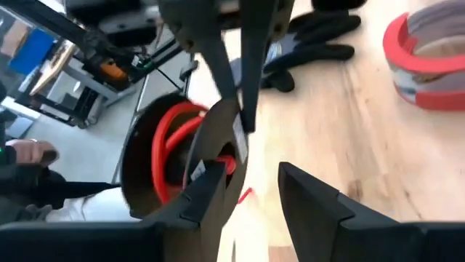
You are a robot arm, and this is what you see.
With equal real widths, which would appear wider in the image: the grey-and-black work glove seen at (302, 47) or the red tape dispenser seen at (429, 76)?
the red tape dispenser
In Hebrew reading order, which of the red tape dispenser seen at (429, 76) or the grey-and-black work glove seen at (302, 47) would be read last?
the grey-and-black work glove
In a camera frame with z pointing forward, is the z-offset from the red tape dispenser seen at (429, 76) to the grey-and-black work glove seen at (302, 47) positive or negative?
positive
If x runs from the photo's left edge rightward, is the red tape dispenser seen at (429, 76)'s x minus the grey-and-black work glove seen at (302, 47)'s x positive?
yes
